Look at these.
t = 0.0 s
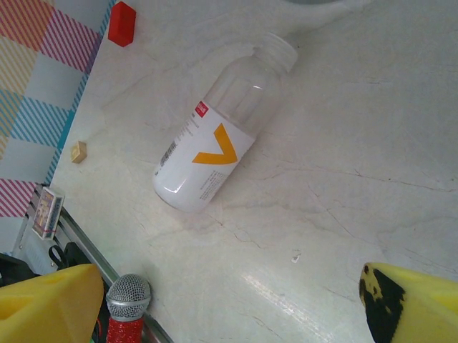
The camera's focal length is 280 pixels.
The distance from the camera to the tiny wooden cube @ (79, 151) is 50 centimeters.
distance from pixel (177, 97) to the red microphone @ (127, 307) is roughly 27 centimeters
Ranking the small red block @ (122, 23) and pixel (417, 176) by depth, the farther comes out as the small red block @ (122, 23).
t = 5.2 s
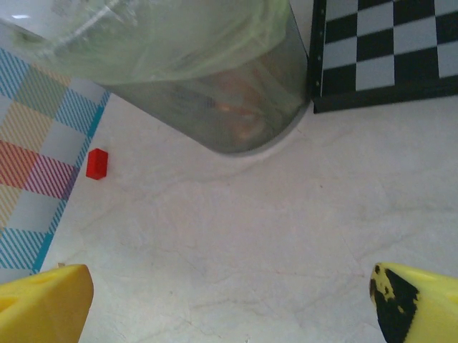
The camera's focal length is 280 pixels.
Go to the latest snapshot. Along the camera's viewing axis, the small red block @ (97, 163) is 59 centimeters out.
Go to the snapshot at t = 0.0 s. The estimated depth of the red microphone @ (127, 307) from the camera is 32 centimeters.
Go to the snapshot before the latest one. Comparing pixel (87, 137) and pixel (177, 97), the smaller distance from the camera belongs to pixel (177, 97).
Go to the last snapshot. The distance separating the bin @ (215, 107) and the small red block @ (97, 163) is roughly 39 centimeters.
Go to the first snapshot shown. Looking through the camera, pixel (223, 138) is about 25 centimeters away.
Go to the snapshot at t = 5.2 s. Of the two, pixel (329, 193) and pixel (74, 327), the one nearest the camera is pixel (74, 327).
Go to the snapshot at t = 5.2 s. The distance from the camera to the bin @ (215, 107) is 31 centimeters.
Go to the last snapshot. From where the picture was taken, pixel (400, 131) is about 33 centimeters away.
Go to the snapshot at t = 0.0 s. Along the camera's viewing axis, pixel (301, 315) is 24 centimeters out.
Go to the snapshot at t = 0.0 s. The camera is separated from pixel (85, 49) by 58 centimeters.
